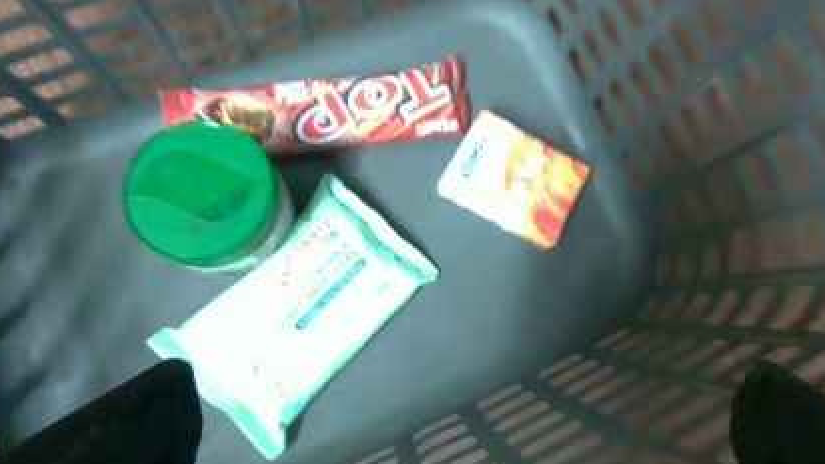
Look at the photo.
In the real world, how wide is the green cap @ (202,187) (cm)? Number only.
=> 6.8
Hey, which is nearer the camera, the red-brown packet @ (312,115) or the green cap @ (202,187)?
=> green cap
